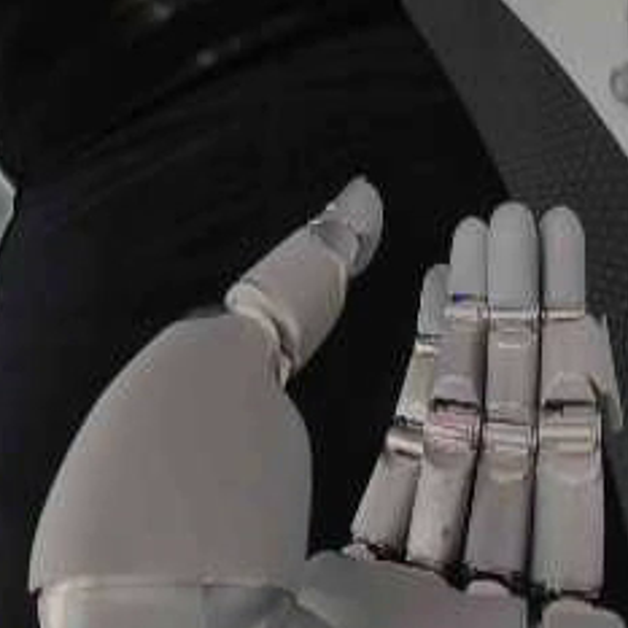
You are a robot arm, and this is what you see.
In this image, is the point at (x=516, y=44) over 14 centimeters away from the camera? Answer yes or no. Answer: yes
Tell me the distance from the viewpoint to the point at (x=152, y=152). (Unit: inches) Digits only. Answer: 45.2
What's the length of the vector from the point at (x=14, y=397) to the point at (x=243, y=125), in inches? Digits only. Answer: 37.6
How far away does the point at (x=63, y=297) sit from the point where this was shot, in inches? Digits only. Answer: 38.4
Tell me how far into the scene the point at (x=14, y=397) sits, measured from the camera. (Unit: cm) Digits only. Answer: 84.2
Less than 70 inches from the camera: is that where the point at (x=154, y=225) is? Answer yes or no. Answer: yes
